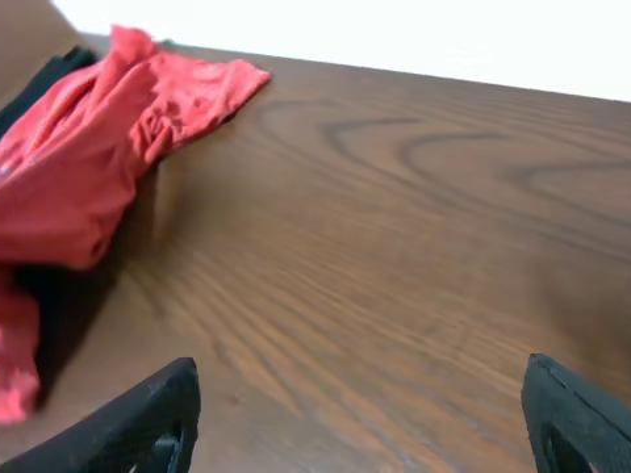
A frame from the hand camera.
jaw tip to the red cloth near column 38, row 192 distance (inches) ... 16.2
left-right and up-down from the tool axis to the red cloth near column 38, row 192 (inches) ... left by 11.4, down by 2.1
